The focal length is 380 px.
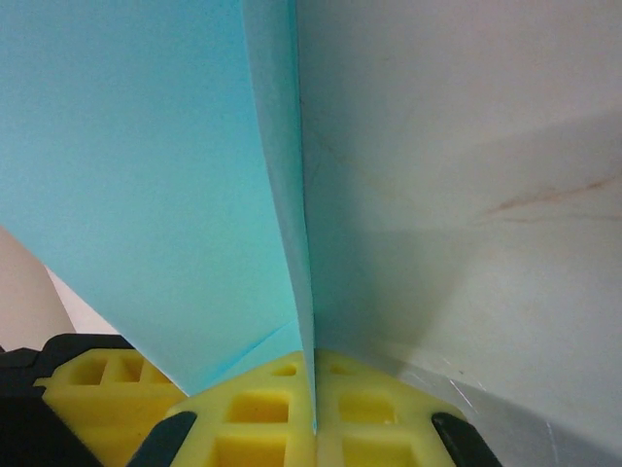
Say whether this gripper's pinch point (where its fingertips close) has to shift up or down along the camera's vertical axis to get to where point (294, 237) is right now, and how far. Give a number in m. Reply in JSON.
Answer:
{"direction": "up", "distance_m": 0.033}

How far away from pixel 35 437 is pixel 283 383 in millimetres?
96

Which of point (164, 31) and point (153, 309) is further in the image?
point (153, 309)

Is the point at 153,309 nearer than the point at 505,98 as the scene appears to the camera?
No

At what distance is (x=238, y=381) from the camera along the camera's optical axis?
0.074 metres

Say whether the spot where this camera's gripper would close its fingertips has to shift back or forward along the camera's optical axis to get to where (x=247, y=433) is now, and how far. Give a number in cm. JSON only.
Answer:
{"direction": "back", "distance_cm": 3.5}

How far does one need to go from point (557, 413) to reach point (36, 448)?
0.470ft

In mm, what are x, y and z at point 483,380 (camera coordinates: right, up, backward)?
(34, -29, -75)

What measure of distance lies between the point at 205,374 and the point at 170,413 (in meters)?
0.052

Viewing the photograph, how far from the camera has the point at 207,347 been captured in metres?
0.108

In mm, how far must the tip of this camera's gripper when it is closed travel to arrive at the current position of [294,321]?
14

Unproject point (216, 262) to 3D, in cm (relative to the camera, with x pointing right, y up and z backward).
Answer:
(-2.3, -0.7, -9.5)

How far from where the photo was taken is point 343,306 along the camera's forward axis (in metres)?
0.097

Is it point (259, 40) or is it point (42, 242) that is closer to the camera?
point (259, 40)

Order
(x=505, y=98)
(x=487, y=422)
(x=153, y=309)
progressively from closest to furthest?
(x=505, y=98), (x=487, y=422), (x=153, y=309)

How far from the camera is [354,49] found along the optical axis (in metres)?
0.068

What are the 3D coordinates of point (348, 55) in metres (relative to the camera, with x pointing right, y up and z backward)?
(0.007, 0.032, -0.069)

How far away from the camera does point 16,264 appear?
0.544 meters

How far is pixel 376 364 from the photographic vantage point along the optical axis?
9.6cm

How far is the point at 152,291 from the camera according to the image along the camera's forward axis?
0.328 feet

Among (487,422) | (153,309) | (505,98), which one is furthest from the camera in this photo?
(153,309)

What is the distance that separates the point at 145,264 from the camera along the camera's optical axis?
0.097m

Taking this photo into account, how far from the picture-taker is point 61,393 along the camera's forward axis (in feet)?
0.367

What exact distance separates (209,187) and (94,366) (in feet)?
0.270

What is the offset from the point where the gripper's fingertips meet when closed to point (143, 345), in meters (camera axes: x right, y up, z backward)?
(-0.049, 0.002, -0.015)
